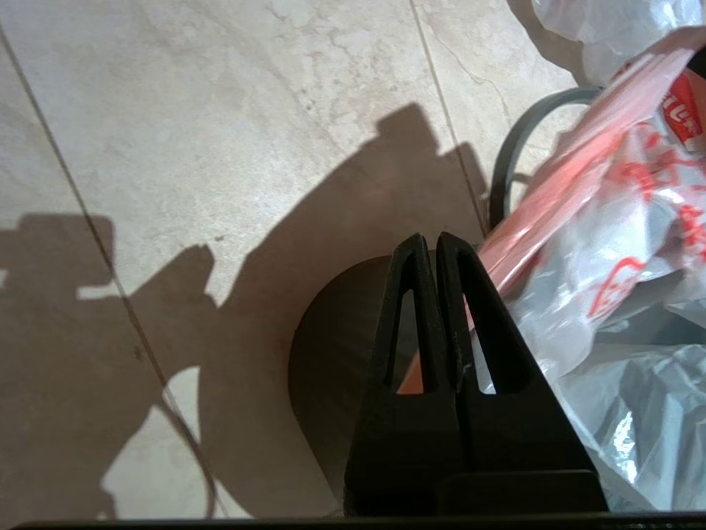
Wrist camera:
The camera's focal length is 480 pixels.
> How far from the camera would you say the point at (292, 504) is?
39.7 centimeters
> How far from the camera would you say the point at (529, 126) is?
46.5 centimeters
> How far from the camera would you say the point at (75, 420) is?
34.5 centimeters
> How far from the camera would you say the point at (76, 48) is?
33.6 centimeters
> How far from the camera would you say the point at (33, 87) is?
32.9 centimeters
> How far from the camera would you say the point at (19, 288) is?
33.1 centimeters
> what is distance of the point at (30, 394) to the camera
33.6 centimeters
